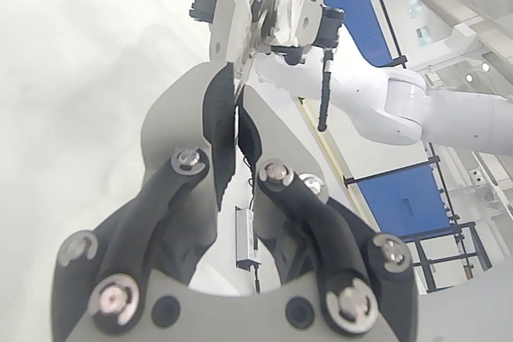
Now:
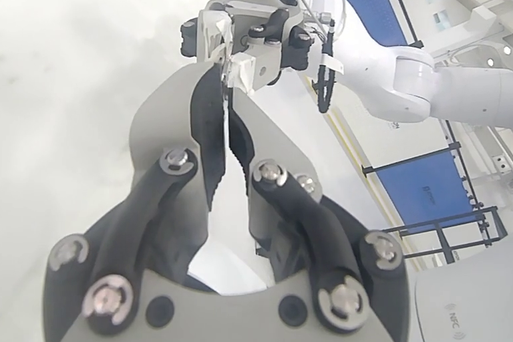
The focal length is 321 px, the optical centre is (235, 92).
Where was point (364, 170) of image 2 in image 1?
[345, 181]
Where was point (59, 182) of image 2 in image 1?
[28, 213]
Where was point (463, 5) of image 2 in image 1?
[444, 22]
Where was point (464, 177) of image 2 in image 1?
[442, 189]
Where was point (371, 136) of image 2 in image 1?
[354, 149]
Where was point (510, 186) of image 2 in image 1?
[485, 199]
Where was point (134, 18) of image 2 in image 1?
[121, 27]
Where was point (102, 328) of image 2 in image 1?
on the gripper
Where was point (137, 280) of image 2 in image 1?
on the gripper
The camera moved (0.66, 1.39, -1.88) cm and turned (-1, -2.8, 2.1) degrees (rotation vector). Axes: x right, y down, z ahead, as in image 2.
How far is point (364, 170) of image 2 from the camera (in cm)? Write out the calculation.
Match in image 1: (345, 181)
Lens distortion: small
Without the rotation = (345, 181) rotated by (1, 2.8, -2.1) degrees = (365, 172)
Shift in y = 172 − 170 = 2 px, too small to triangulate
Depth by eye ≈ 389.8 cm
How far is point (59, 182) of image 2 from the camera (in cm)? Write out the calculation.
Match in image 1: (28, 213)
Lens distortion: too large to triangulate
Depth by eye ≈ 22.8 cm
